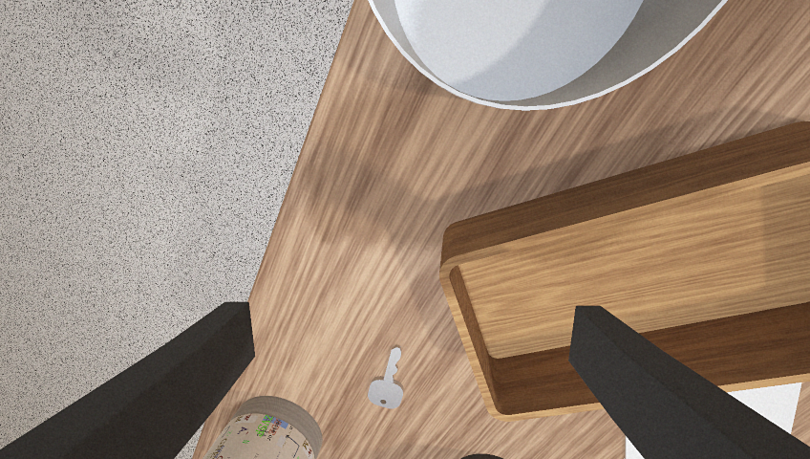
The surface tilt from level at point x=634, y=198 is 90 deg.
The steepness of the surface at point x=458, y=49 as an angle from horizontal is 0 deg.
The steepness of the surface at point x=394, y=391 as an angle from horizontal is 1 deg.
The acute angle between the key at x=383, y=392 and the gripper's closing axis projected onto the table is 77 deg.
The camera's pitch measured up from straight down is 22 deg.
